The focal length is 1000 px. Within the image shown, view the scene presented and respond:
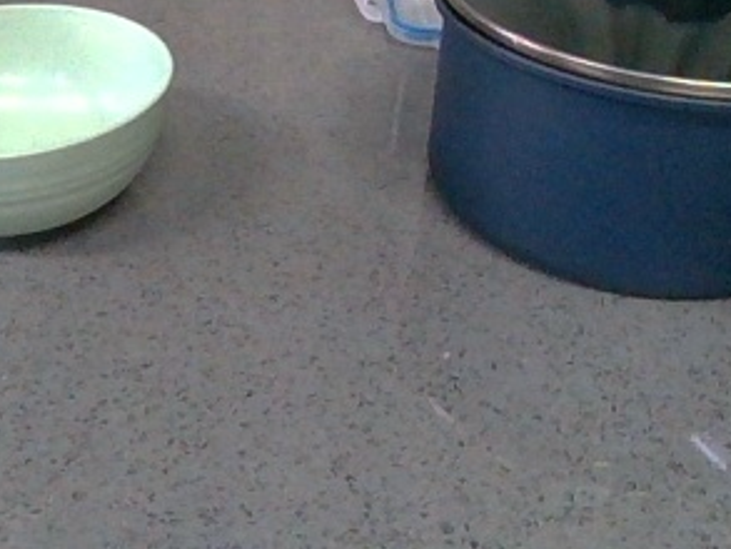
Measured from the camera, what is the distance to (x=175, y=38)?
543mm

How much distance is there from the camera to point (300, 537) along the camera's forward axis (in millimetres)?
281

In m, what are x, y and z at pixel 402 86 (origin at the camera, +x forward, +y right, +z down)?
(0.513, 0.019, -0.097)

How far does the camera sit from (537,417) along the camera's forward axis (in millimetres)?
328

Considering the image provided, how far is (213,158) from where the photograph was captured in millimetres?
439

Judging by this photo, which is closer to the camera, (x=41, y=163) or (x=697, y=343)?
(x=41, y=163)

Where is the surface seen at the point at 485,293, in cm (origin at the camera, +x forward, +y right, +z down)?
(37.8, 4.3, 0.6)

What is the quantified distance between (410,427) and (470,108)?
128 millimetres

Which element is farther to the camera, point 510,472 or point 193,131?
point 193,131

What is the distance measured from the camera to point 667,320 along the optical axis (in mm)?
374

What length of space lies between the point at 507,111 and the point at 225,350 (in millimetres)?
131

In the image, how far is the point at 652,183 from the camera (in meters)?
0.35

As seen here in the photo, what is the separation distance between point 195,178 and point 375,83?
5.09 inches

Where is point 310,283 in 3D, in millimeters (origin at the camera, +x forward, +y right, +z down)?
(373, -21, 3)

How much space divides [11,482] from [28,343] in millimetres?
61

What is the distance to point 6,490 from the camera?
0.28 m

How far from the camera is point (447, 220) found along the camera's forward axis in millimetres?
415

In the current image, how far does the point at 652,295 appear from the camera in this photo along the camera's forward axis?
38.0cm

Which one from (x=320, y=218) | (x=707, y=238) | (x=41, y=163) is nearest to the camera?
(x=41, y=163)

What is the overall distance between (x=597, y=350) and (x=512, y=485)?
0.239 feet

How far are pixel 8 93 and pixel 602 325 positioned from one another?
269 mm

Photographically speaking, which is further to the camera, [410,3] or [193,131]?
[410,3]

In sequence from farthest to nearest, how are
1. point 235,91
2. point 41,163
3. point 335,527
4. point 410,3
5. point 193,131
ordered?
point 410,3 > point 235,91 > point 193,131 > point 41,163 > point 335,527
